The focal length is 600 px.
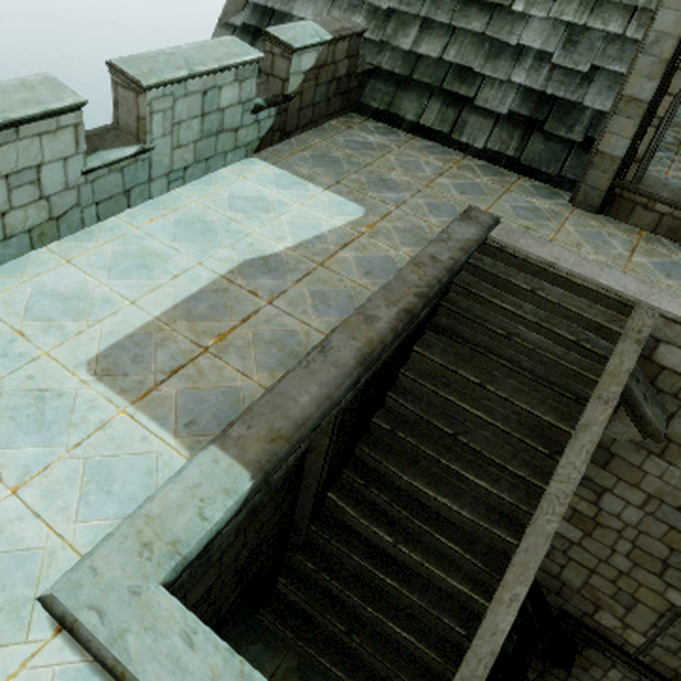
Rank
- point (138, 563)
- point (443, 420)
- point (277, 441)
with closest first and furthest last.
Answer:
point (138, 563) → point (277, 441) → point (443, 420)

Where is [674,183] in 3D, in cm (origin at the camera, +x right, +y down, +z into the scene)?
(525, -254, 966)

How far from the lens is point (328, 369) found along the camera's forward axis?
6.05 m

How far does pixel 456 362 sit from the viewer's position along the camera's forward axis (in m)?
8.51

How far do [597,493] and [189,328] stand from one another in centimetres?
729

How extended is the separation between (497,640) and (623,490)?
12.3 ft

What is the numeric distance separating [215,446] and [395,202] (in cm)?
537

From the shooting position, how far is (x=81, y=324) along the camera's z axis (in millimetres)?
5985

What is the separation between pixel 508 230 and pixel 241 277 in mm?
4282

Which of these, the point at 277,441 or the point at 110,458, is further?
the point at 277,441

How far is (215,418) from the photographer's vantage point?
215 inches

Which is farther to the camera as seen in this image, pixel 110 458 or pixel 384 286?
pixel 384 286

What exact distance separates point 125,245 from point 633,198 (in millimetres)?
7774

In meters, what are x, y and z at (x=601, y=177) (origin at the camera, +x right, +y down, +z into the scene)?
(4.12, -2.64, 9.62)

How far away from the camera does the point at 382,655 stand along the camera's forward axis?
763cm

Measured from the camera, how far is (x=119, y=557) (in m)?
4.31

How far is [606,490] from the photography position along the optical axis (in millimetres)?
10064

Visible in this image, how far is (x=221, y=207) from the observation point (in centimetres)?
813

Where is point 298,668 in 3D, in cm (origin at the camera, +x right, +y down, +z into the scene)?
(-55, 385, 776)

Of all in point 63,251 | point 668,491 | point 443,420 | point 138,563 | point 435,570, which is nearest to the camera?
point 138,563

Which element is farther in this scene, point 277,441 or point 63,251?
point 63,251

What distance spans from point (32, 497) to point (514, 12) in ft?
36.0

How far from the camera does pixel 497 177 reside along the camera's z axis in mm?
10477
